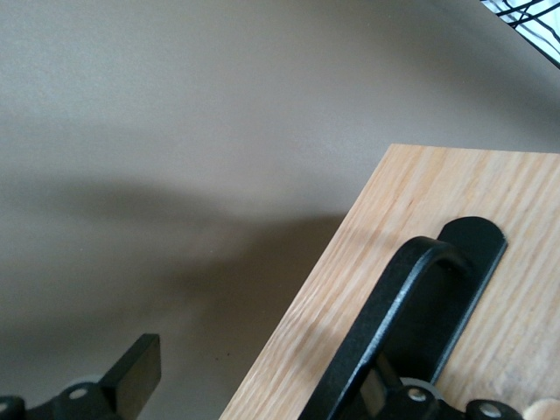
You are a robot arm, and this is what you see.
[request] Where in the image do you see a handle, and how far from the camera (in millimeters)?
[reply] [394, 316], 125 millimeters
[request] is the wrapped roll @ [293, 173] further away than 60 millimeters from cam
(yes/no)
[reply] This photo doesn't show any wrapped roll.
